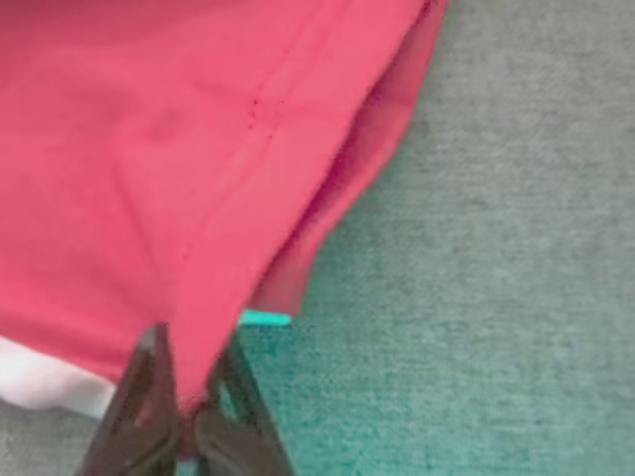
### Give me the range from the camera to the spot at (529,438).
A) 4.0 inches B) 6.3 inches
A) 4.0 inches

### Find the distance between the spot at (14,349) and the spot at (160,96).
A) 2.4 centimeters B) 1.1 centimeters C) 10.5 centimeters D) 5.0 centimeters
D) 5.0 centimeters

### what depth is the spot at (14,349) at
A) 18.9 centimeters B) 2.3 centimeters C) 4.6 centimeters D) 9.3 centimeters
D) 9.3 centimeters

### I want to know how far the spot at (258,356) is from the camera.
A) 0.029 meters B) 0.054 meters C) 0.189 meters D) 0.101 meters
D) 0.101 meters

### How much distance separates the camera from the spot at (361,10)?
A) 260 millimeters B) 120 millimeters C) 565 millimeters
B) 120 millimeters

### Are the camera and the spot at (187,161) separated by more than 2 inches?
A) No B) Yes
B) Yes

